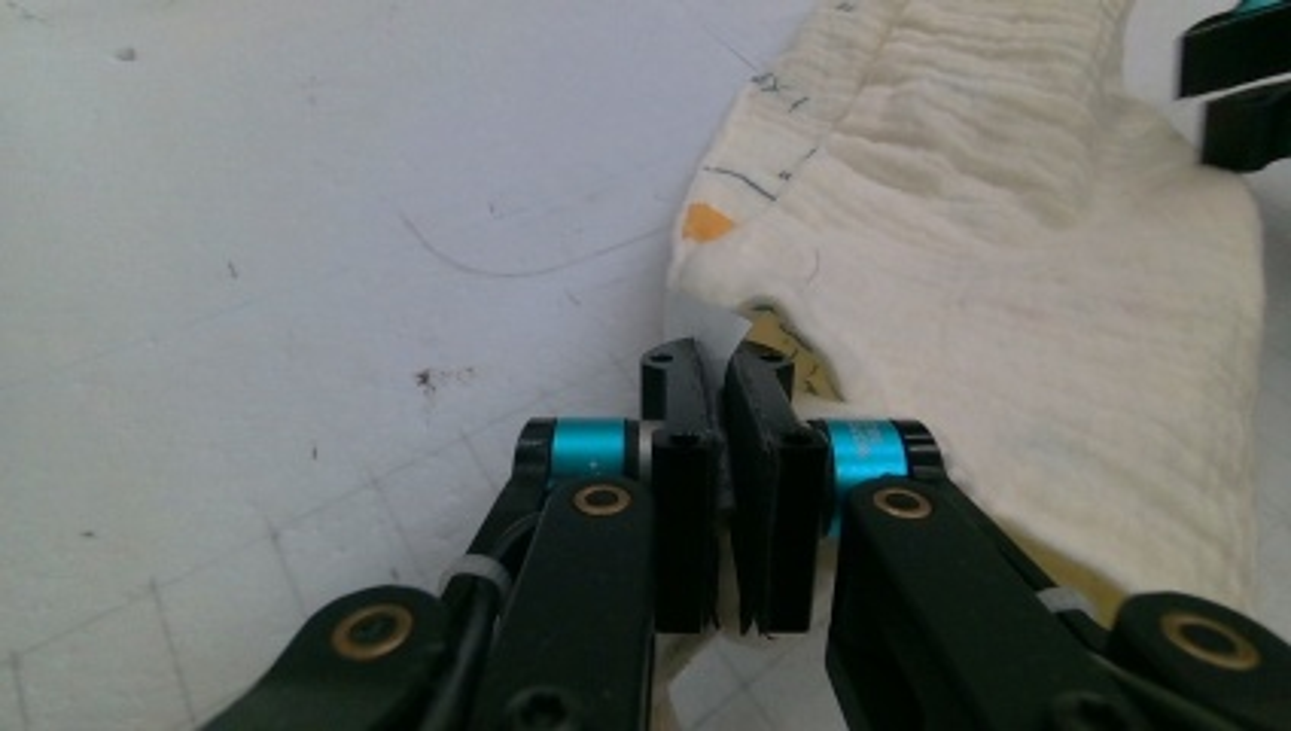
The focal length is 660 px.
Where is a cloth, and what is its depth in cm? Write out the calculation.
Location: (978, 223)
Opposite edges: (783, 55), (1249, 412)
Size in pixels = sqrt((1249 - 783)^2 + (412 - 55)^2) = 587 px
Physical size: about 18.6 cm
Distance = focal length * physical size / size in pixels = 660 * 18.6 / 587 = 20.9 cm
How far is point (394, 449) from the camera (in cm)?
13.9
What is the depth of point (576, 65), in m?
0.236
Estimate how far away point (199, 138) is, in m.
0.184
